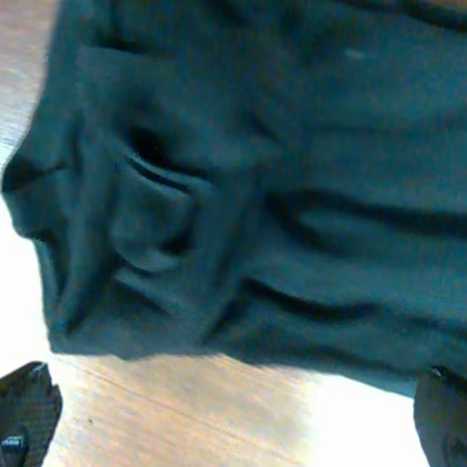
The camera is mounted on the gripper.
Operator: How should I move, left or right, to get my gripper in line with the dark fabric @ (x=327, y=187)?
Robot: right
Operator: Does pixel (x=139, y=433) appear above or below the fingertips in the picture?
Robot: below
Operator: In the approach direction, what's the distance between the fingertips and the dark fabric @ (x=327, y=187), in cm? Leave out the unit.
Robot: 9.8
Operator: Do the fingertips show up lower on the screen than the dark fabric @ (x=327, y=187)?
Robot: yes
